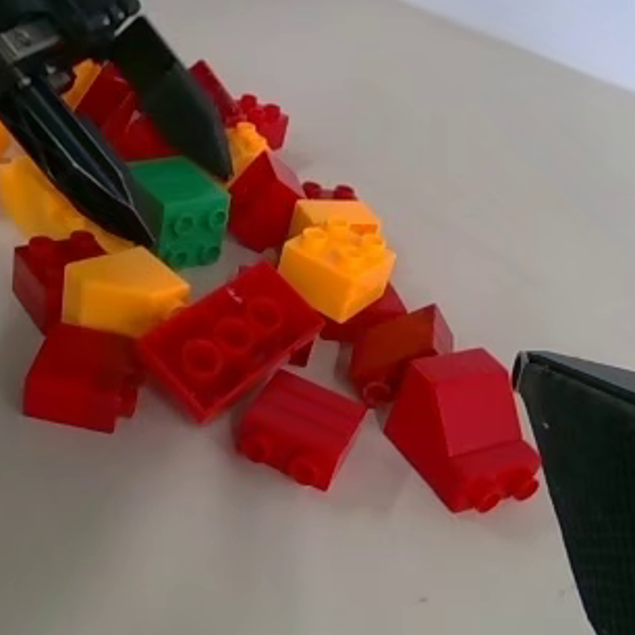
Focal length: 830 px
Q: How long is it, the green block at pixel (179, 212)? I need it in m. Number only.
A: 0.045
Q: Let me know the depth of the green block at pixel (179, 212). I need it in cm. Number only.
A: 31.0
